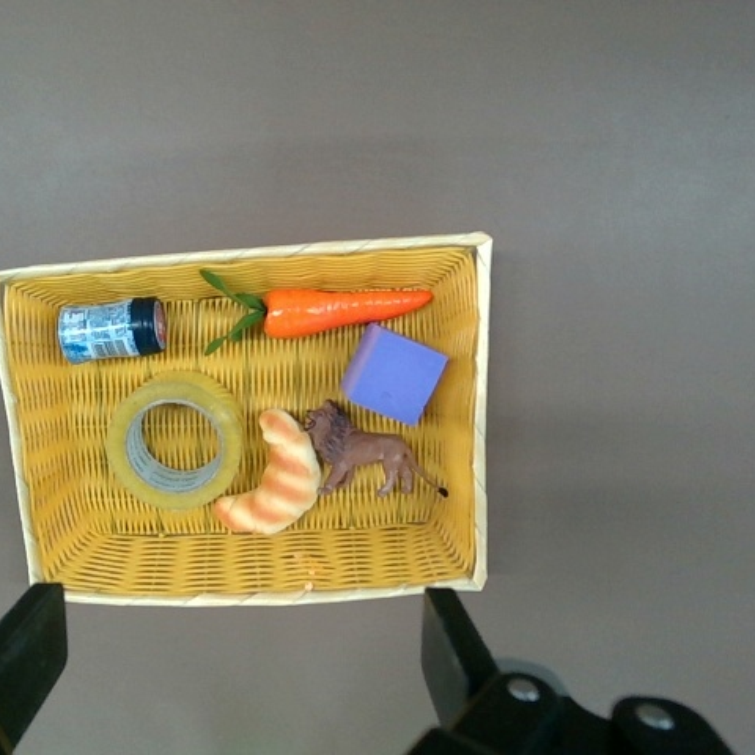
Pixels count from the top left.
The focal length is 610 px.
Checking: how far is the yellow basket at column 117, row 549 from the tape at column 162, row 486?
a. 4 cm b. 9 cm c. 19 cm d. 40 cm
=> b
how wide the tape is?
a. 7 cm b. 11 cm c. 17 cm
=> b
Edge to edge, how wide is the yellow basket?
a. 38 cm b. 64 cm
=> a
